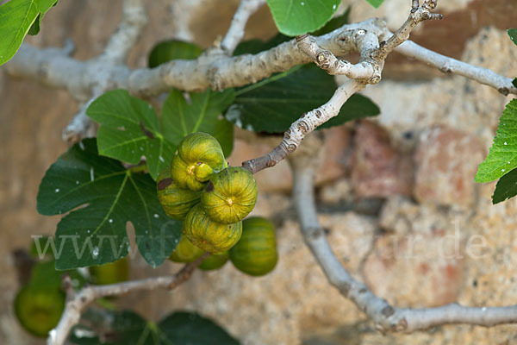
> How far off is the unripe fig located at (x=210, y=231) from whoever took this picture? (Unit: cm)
51.0
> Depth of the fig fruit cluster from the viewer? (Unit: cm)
50.2
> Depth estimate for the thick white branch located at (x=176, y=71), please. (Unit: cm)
68.2
